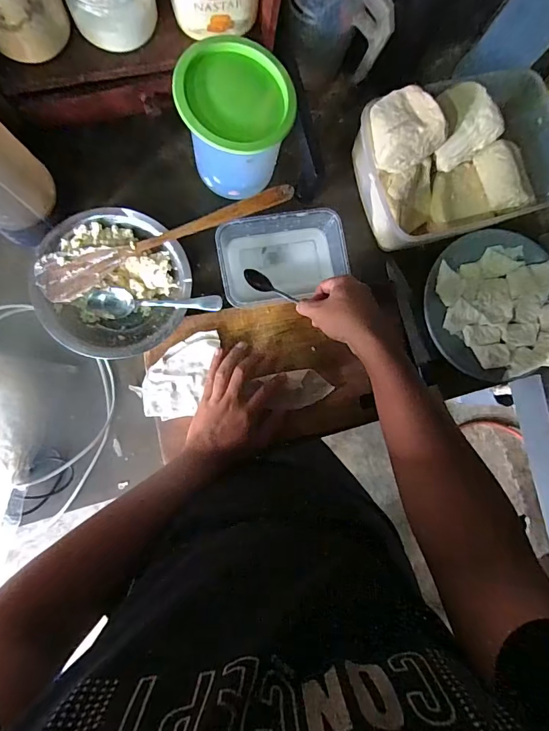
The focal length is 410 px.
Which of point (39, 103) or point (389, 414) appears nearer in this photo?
point (389, 414)

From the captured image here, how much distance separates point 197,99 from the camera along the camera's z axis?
0.42 m

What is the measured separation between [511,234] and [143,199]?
555 mm

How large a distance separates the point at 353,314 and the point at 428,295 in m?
0.20

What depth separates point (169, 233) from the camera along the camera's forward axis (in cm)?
51.8

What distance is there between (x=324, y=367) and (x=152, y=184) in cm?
37.7

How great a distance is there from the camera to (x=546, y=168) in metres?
0.57

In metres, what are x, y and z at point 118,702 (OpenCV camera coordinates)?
(-0.074, 0.160, 0.194)

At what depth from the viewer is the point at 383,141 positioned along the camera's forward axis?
493mm

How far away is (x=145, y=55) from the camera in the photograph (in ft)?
1.51

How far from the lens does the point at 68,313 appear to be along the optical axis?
518mm

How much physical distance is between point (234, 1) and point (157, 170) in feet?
0.79

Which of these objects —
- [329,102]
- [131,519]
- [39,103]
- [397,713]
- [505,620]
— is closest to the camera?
[397,713]

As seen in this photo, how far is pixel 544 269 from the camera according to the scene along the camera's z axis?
60.1 cm

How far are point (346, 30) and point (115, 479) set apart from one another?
0.63 meters

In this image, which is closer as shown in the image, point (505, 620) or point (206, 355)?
point (505, 620)

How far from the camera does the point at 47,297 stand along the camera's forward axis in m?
0.49

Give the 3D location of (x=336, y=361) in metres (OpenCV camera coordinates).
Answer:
(0.086, -0.005, 0.571)

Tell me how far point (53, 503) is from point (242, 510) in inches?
11.10

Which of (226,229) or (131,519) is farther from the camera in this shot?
(226,229)

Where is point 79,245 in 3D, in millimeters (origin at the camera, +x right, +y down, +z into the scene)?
(-244, -150, 509)

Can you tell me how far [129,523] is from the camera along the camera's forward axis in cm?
40.5

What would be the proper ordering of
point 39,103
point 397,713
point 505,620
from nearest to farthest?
point 397,713 → point 505,620 → point 39,103
